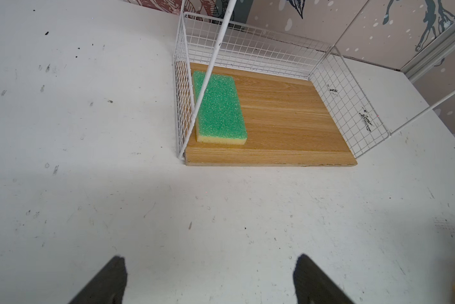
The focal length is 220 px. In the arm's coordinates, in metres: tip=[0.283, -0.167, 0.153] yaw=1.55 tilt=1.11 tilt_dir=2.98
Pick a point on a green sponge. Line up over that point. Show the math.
Green sponge: pixel (221, 127)
Going straight down, the gripper lands at: (163, 290)
Offset right in the image ≈ 0.052 m
Offset up in the image ≈ 0.169 m
Image right, in the arm's axes = (cos(yaw), sin(yaw)) = (cos(1.55), sin(1.55)) = (0.021, 1.000)
Image up, in the arm's axes = (-sin(yaw), cos(yaw)) = (-1.000, 0.021)
Move = offset right × image right + offset up × image up = 0.052 × (0.021, 1.000) + 0.169 × (-1.000, 0.021) = (-0.168, 0.056) m
Goal = tip + move = (0.283, -0.167) + (-0.168, 0.056) = (0.115, -0.111) m
Length of the move = √((-0.168)² + 0.056²) = 0.177 m
Lined up before moving (within 0.02 m)? 0.177 ≥ 0.02, so no
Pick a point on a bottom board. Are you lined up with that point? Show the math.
Bottom board: pixel (293, 133)
Going straight down, the gripper lands at: (163, 290)
Offset right in the image ≈ 0.187 m
Offset up in the image ≈ 0.204 m
Image right, in the arm's axes = (cos(yaw), sin(yaw)) = (cos(1.55), sin(1.55)) = (0.021, 1.000)
Image up, in the arm's axes = (-sin(yaw), cos(yaw)) = (-1.000, 0.021)
Move = offset right × image right + offset up × image up = 0.187 × (0.021, 1.000) + 0.204 × (-1.000, 0.021) = (-0.200, 0.191) m
Goal = tip + move = (0.283, -0.167) + (-0.200, 0.191) = (0.083, 0.024) m
Length of the move = √((-0.200)² + 0.191²) = 0.277 m
Lined up (within 0.02 m)? 0.277 ≥ 0.02, so no
